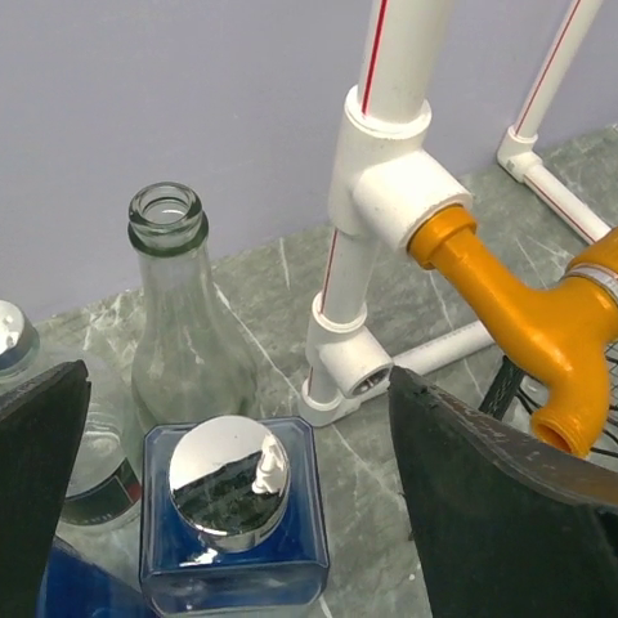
width of the silver cap at (228, 473) in scene ... 3.6 centimeters
distance from camera to the blue bottle at (232, 527) ... 15.1 centimeters
